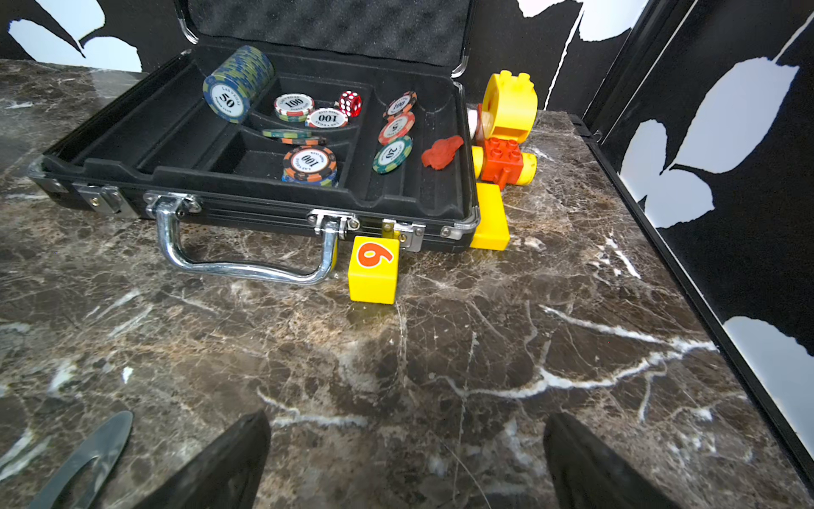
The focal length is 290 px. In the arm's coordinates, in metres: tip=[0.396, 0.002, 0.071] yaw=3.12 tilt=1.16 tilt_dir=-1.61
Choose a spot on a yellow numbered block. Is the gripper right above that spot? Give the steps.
Yellow numbered block: pixel (490, 237)
Going straight down, the gripper lands at: (397, 453)
Offset right in the image ≈ 0.061 m
Offset up in the image ≈ 0.119 m
Image right, in the arm's axes = (cos(yaw), sin(yaw)) = (cos(3.12), sin(3.12)) = (-1.000, 0.022)
Image up, in the arm's axes = (-sin(yaw), cos(yaw)) = (-0.022, -1.000)
Move = offset right · image right + offset up · image up = 0.061 · (-1.000, 0.022) + 0.119 · (-0.022, -1.000) = (-0.064, -0.118) m
Target = tip + move = (0.396, 0.002) + (-0.064, -0.118) = (0.332, -0.116) m
Length of the move = √((-0.064)² + (-0.118)²) = 0.134 m
Lined up (within 0.02 m)? 0.134 ≥ 0.02, so no
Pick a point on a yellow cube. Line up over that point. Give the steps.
Yellow cube: pixel (374, 258)
Going straight down, the gripper lands at: (397, 453)
Offset right in the image ≈ -0.017 m
Offset up in the image ≈ 0.085 m
Image right, in the arm's axes = (cos(yaw), sin(yaw)) = (cos(3.12), sin(3.12)) = (-1.000, 0.022)
Image up, in the arm's axes = (-sin(yaw), cos(yaw)) = (-0.022, -1.000)
Move = offset right · image right + offset up · image up = -0.017 · (-1.000, 0.022) + 0.085 · (-0.022, -1.000) = (0.015, -0.085) m
Target = tip + move = (0.396, 0.002) + (0.015, -0.085) = (0.411, -0.083) m
Length of the move = √(0.015² + (-0.085)²) = 0.086 m
Lined up to begin with (within 0.02 m)? 0.086 ≥ 0.02, so no
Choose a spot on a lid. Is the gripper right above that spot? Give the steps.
Lid: pixel (413, 30)
Going straight down, the gripper lands at: (397, 453)
Offset right in the image ≈ 0.004 m
Offset up in the image ≈ 0.322 m
Image right, in the arm's axes = (cos(yaw), sin(yaw)) = (cos(3.12), sin(3.12)) = (-1.000, 0.022)
Image up, in the arm's axes = (-sin(yaw), cos(yaw)) = (-0.022, -1.000)
Move = offset right · image right + offset up · image up = 0.004 · (-1.000, 0.022) + 0.322 · (-0.022, -1.000) = (-0.011, -0.322) m
Target = tip + move = (0.396, 0.002) + (-0.011, -0.322) = (0.385, -0.320) m
Length of the move = √((-0.011)² + (-0.322)²) = 0.322 m
Lined up (within 0.02 m)? 0.322 ≥ 0.02, so no
